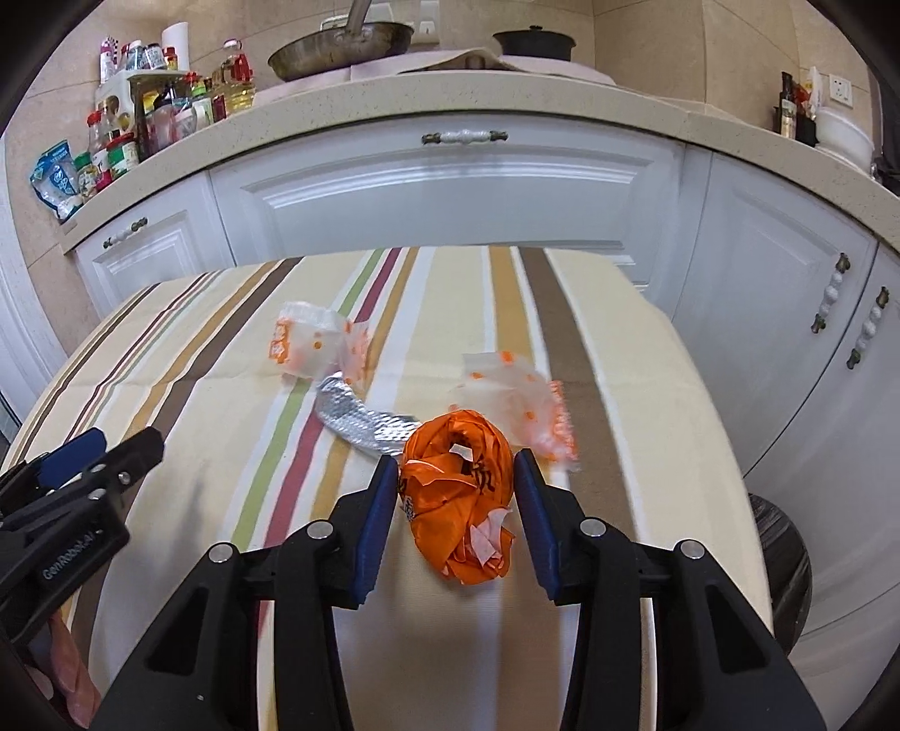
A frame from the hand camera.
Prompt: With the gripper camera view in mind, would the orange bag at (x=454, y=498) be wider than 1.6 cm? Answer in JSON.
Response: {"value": true}

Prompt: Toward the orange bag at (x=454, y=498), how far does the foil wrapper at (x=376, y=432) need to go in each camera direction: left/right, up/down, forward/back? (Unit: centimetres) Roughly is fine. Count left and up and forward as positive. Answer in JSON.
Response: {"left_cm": -4, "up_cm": -1, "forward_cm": -6}

